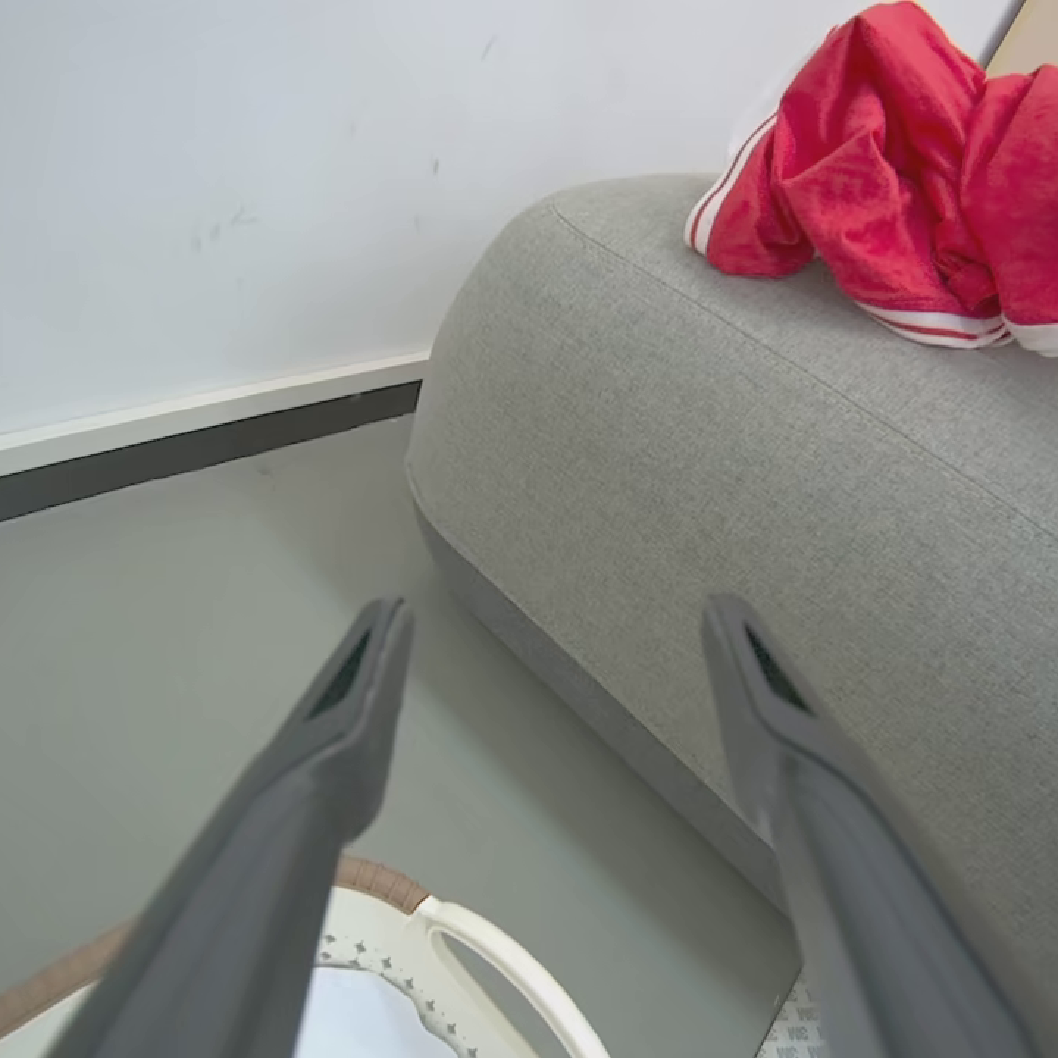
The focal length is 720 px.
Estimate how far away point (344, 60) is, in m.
0.490
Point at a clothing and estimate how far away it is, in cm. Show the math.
Pixel: (986, 196)
Edge pixels: (916, 340), (1005, 77)
Apparent size = √((1005 − 916)² + (340 − 77)²) = 278 px
Actual size ≈ 12.8 cm
Depth = focal length × actual size / apparent size = 720 × 12.8 / 278 = 33.2 cm
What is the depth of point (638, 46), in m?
0.676
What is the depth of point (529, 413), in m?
0.410
